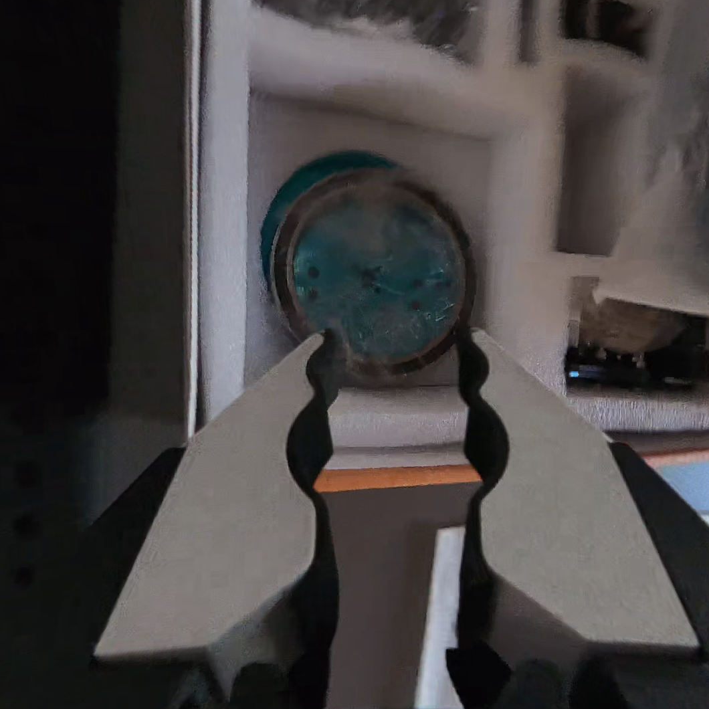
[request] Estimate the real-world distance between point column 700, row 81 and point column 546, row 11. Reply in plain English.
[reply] Point column 546, row 11 lies at a distance from point column 700, row 81 of about 6.7 centimetres.
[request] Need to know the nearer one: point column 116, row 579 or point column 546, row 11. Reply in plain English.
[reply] In the comparison between point column 116, row 579 and point column 546, row 11, the closer to the camera is point column 116, row 579.
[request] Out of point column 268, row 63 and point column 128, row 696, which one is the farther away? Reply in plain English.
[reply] Ranking point column 268, row 63 and point column 128, row 696 by depth, the farther comes out as point column 268, row 63.
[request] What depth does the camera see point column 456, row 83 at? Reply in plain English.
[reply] Judging by eye, point column 456, row 83 is 20.6 centimetres from the camera.
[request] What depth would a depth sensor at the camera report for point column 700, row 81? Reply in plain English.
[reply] Point column 700, row 81 is at a depth of 20.4 centimetres.
